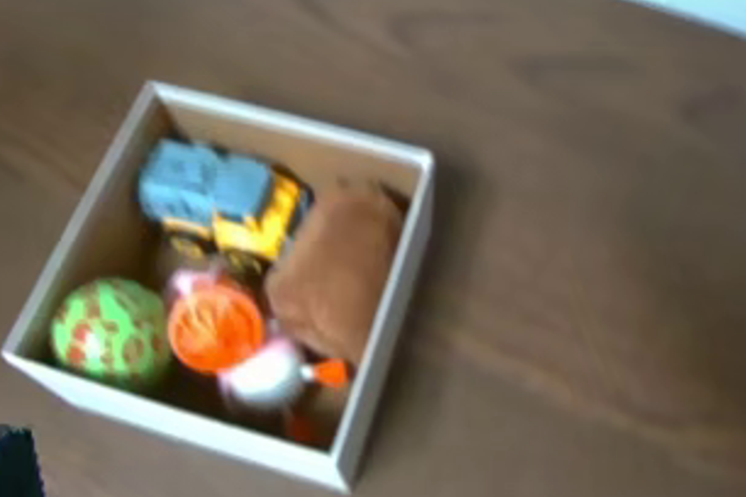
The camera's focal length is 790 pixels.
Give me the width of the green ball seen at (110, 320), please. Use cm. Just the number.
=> 5.9
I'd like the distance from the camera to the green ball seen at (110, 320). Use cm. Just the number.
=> 42.5
